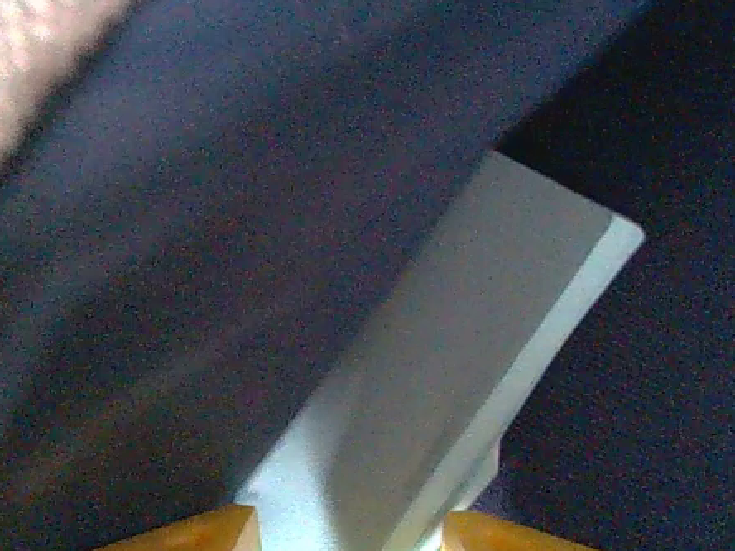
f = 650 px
> camera to the spot at (429, 384) distance pls
9.4 centimeters
> Please give distance of the spot at (366, 422) from the spot at (441, 488).
1.5 centimeters
> How much distance separates the camera from the spot at (429, 507)?
9.4 centimeters
> How far are the spot at (451, 364) and the spot at (371, 406) from each other?
1.5 centimeters
> I'd like the distance from the camera to the spot at (451, 364).
9.2 centimeters
> So how far away from us is the spot at (528, 187) in this picture?
9.0 centimeters
> what is distance of the spot at (366, 422) to the camera
9.8 centimeters
> How far is the spot at (441, 488) from where the picture was taken?
9.3 centimeters
